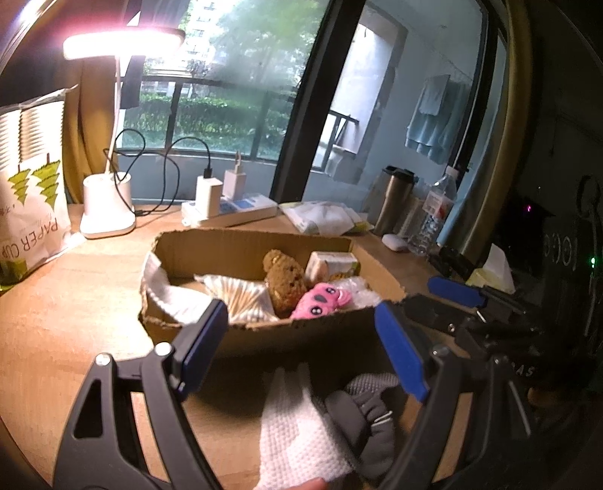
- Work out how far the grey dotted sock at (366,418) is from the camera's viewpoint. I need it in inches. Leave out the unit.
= 5.8
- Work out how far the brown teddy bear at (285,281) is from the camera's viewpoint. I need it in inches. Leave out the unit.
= 10.1
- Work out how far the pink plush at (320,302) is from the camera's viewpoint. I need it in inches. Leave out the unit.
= 9.5
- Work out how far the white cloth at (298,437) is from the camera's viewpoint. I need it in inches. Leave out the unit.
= 5.3
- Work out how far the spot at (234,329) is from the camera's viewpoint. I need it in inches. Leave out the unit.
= 6.1
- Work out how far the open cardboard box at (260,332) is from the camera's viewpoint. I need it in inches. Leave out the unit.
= 6.6
